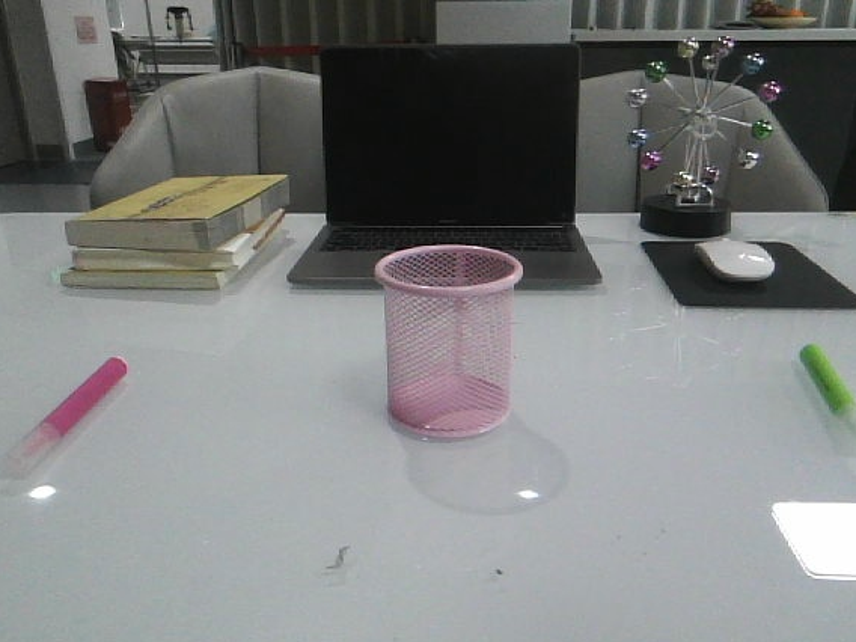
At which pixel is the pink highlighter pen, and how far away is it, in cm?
(77, 407), 46.9 cm
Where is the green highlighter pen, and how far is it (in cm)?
(841, 404), 46.1 cm
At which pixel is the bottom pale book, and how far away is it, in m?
(77, 278), 0.712 m
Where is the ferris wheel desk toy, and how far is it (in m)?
(680, 183), 0.883 m
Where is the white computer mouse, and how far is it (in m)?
(733, 259), 0.707 m
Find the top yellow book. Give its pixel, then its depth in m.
(140, 211), 0.757 m
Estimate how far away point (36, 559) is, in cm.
35.6
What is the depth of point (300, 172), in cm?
123.8
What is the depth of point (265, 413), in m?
0.491
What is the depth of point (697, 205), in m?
0.877
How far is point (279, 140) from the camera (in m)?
1.253
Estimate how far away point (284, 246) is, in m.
0.866
